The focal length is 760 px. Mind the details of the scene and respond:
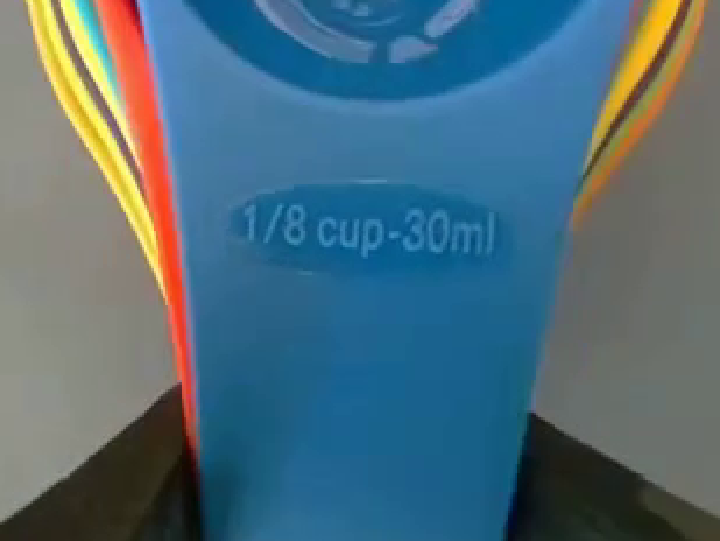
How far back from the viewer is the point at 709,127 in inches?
6.20

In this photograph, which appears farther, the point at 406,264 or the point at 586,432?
the point at 586,432

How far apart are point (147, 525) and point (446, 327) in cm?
3.5

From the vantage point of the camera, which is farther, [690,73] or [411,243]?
[690,73]

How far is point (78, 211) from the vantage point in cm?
15.0

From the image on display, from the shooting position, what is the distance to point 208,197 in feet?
0.240

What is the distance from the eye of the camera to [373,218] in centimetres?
7.5

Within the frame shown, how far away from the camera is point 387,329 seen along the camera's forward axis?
79 mm

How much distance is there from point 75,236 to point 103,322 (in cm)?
1.9

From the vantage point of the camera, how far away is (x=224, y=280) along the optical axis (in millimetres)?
76

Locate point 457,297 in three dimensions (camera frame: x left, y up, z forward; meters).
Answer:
(-0.009, -0.003, 0.078)

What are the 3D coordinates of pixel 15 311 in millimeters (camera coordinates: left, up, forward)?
(72, -8, 149)

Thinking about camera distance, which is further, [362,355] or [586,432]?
[586,432]

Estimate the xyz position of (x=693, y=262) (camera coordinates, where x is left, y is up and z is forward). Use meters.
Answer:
(-0.065, 0.002, 0.158)

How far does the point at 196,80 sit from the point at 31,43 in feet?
0.326

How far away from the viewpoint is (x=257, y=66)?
0.070m

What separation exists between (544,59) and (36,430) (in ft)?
0.415

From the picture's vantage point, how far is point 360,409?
3.19 inches

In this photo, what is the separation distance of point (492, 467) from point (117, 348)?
94 mm

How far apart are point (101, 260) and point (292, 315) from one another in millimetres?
86

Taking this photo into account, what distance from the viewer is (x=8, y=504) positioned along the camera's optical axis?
0.149m
